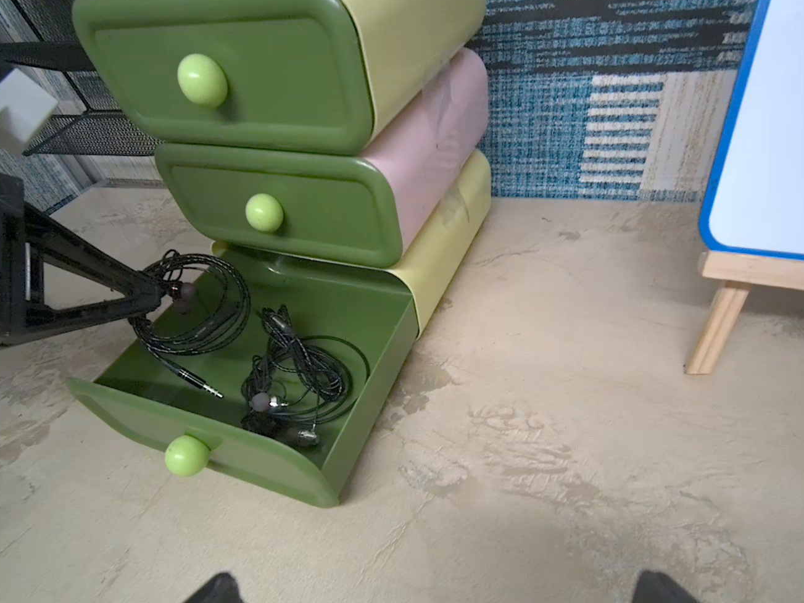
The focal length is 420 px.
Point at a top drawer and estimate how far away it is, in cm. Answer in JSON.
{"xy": [242, 71], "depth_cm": 23.1}
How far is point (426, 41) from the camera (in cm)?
25.9
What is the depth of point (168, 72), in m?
0.248
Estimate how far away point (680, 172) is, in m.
0.468
